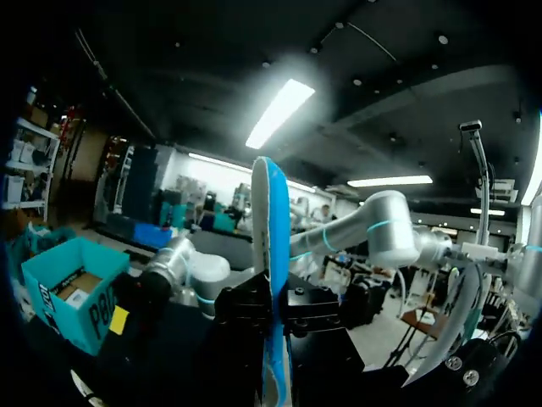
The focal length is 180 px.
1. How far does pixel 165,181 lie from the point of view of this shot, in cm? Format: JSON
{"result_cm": 407}
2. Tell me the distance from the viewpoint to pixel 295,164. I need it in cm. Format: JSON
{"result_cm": 465}
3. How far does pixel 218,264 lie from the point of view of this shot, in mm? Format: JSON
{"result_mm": 394}
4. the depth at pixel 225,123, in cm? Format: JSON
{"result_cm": 334}
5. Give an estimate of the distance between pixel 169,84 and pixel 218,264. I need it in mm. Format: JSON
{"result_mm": 3401}
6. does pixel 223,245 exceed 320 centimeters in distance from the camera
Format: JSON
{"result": false}
